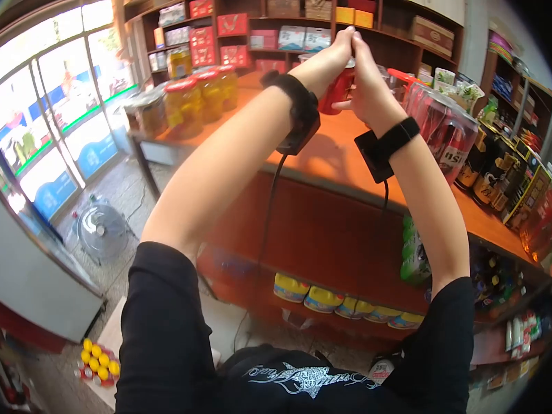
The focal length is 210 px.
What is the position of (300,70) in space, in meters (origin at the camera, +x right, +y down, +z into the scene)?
(0.027, -0.137, 0.181)

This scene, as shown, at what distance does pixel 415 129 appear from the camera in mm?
185

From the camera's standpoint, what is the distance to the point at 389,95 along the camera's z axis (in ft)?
0.602

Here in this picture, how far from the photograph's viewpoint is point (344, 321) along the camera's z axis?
104.8cm

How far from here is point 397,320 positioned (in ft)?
2.462

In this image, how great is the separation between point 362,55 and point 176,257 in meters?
0.293

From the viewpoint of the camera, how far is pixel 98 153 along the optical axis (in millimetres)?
2129

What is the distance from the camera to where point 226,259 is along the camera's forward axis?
1.014m

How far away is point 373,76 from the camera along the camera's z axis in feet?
0.606

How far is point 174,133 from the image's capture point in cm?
41.8

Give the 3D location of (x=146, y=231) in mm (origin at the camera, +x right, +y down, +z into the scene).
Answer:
(-122, 23, 173)

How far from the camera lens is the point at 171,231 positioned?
6.56 inches

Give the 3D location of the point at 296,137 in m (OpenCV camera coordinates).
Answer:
(0.025, -0.080, 0.234)
